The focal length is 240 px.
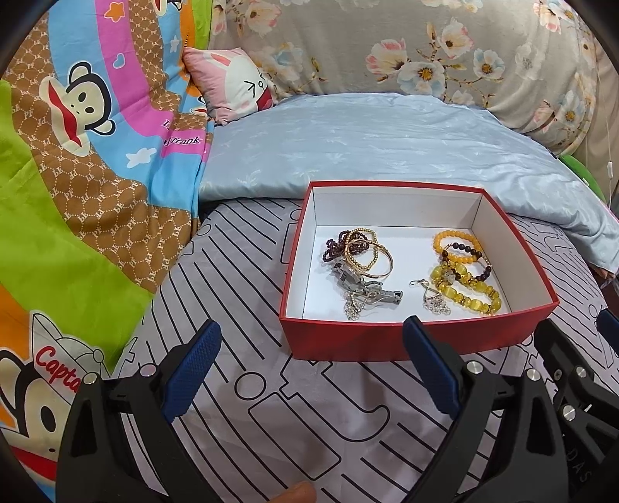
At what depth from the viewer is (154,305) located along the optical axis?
8.79 inches

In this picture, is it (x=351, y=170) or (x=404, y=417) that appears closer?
(x=404, y=417)

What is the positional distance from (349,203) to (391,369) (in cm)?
19.1

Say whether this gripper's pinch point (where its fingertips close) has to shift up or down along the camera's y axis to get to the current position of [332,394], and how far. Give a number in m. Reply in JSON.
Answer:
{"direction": "down", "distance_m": 0.074}

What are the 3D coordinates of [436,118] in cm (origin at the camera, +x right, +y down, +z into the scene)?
(43.0, -44.9, 63.5)

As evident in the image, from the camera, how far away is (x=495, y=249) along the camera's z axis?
0.711 feet

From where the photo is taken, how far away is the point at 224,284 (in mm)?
244

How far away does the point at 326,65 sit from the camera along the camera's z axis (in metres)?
0.78

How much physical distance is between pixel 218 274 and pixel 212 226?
101 mm

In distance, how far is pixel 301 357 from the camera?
176 mm

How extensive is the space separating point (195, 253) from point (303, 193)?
0.563 feet

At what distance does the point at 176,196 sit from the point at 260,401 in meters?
0.33

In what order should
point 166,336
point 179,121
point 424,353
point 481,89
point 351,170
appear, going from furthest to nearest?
point 481,89, point 179,121, point 351,170, point 166,336, point 424,353

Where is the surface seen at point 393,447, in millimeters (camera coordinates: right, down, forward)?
(59, 139, 118)

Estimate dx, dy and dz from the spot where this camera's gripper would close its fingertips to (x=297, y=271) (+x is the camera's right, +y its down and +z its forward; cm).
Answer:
(-0.9, -1.9, 6.2)

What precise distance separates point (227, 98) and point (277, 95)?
1.119 feet

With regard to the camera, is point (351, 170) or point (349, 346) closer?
point (349, 346)

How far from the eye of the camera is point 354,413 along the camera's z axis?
0.14 metres

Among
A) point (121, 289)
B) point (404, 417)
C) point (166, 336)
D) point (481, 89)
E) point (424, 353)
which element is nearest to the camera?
point (424, 353)

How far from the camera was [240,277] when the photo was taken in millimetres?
250

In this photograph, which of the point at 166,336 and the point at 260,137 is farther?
the point at 260,137

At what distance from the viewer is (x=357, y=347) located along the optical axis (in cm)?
15.3

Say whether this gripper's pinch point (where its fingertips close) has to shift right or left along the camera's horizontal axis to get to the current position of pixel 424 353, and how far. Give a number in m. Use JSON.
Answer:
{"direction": "right", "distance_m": 0.048}

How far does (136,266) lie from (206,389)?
0.785ft

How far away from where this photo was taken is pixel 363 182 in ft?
0.86

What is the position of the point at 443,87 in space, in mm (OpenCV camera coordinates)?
(589, -723, 739)

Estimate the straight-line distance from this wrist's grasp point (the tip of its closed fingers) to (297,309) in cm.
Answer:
5.7
